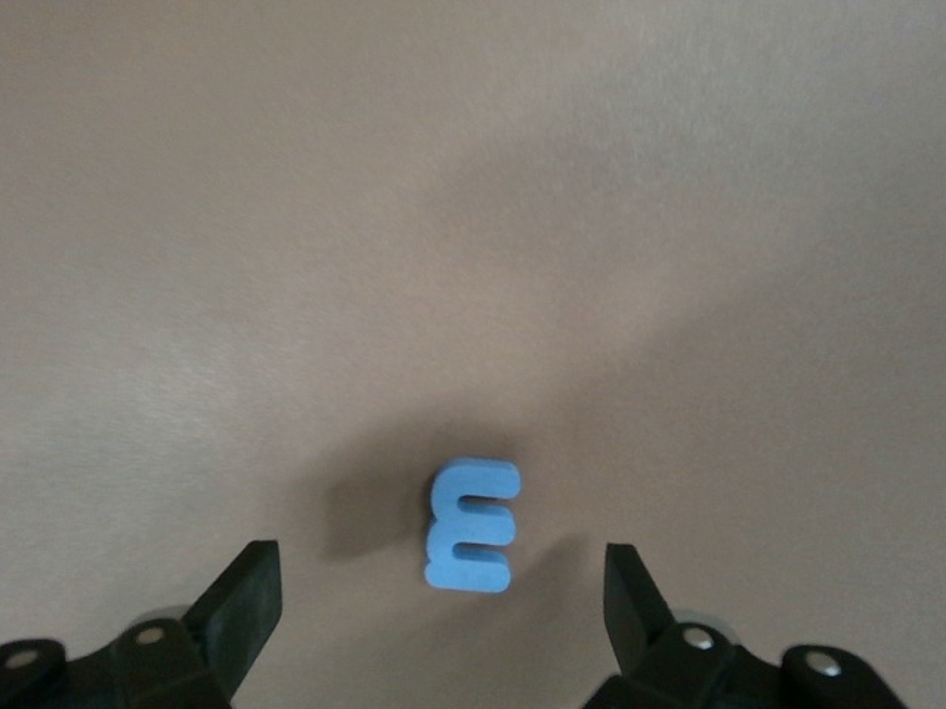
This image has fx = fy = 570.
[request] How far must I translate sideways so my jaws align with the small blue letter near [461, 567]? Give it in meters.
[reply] 0.006 right
